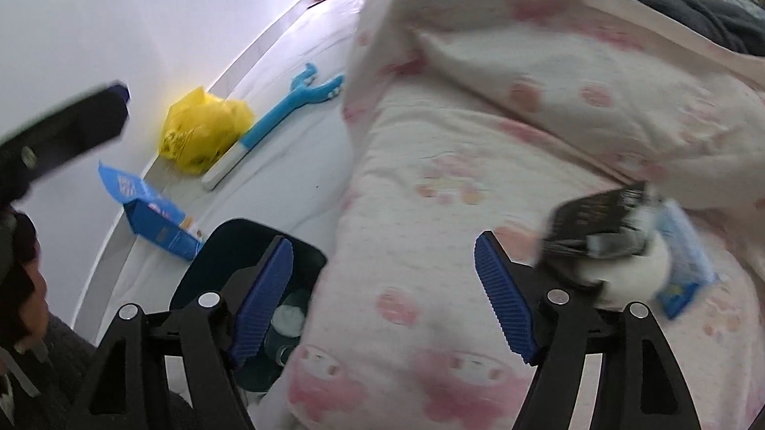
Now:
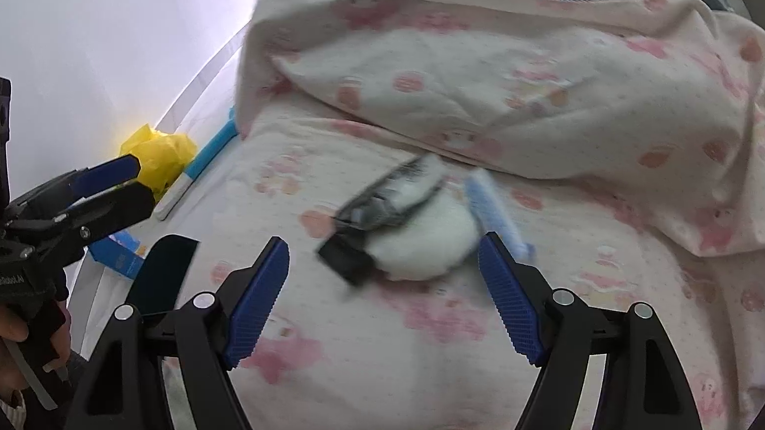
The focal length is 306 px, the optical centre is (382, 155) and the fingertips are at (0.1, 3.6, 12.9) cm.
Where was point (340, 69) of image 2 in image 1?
[515, 64]
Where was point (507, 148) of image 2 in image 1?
[672, 178]
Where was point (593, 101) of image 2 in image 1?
[740, 148]
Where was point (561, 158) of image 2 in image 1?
[707, 193]
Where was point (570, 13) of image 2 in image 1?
[727, 61]
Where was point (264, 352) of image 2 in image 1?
[473, 401]
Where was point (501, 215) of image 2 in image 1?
[698, 248]
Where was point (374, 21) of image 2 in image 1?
[539, 17]
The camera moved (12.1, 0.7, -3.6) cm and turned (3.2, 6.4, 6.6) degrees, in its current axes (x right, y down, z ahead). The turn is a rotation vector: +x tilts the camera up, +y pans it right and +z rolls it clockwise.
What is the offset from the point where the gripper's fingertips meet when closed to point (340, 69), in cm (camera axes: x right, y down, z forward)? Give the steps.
In image 1: (515, 64)
Lens distortion: too large to triangulate
Depth by eye ~ 29.3 cm
Right of the camera ~ -4.1 cm
Down from the camera ~ -8.5 cm
Offset = (right, down, depth) - fingertips = (-4.1, -8.5, 29.3) - (0.1, 3.6, 12.9) = (-4.2, -12.1, 16.4) cm
Between the fingers? no
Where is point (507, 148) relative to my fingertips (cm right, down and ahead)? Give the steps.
In image 1: (672, 178)
Lens distortion: too large to triangulate
Depth by eye ~ 22.6 cm
Right of the camera ~ 9.8 cm
Down from the camera ~ -0.6 cm
Offset = (right, down, depth) - fingertips = (9.8, -0.6, 22.6) - (0.1, 3.6, 12.9) = (9.7, -4.2, 9.7) cm
Between the fingers? no
